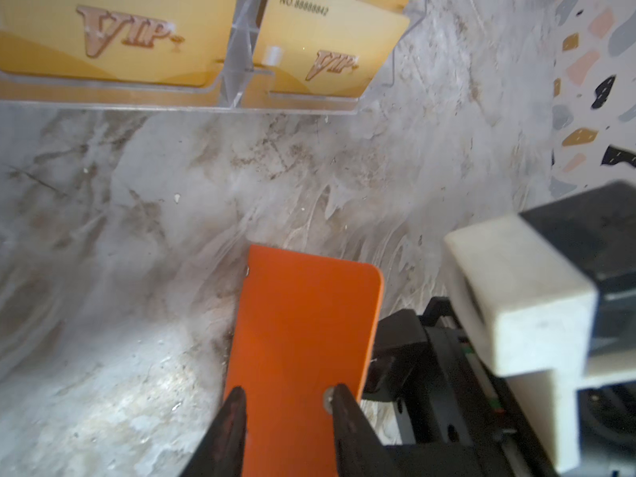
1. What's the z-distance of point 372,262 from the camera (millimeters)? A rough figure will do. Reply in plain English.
Seen from the camera, point 372,262 lies at a depth of 221 mm.
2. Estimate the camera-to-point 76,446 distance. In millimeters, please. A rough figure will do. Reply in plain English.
Point 76,446 has a depth from the camera of 102 mm.
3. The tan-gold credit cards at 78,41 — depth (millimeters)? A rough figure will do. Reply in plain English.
Measured from the camera, the tan-gold credit cards at 78,41 is 85 mm away.
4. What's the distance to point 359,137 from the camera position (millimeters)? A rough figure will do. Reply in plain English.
Measured from the camera, point 359,137 is 205 mm away.
